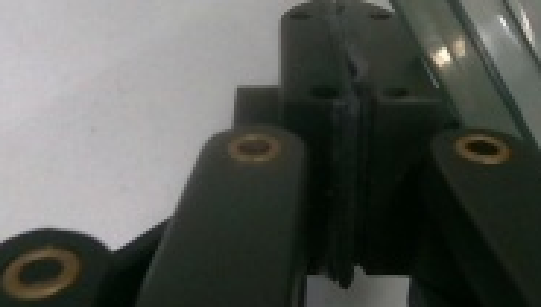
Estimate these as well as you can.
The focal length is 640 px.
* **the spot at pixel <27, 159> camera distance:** 0.106 m
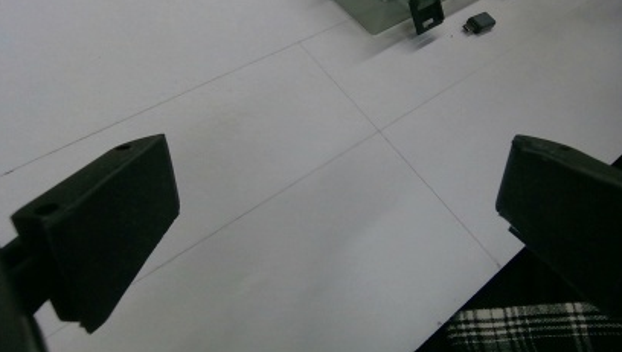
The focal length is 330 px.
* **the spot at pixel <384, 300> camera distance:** 0.173 m
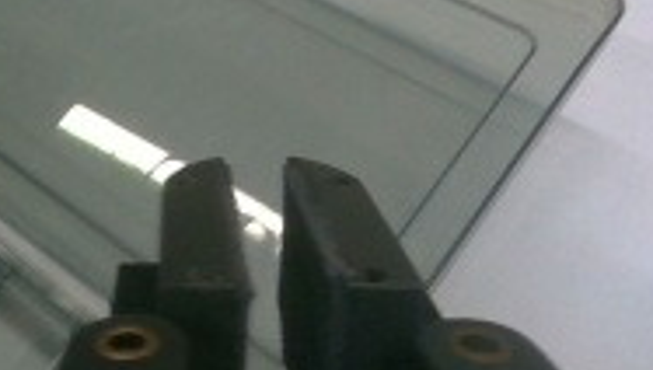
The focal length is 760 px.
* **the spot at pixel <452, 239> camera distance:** 0.218 m
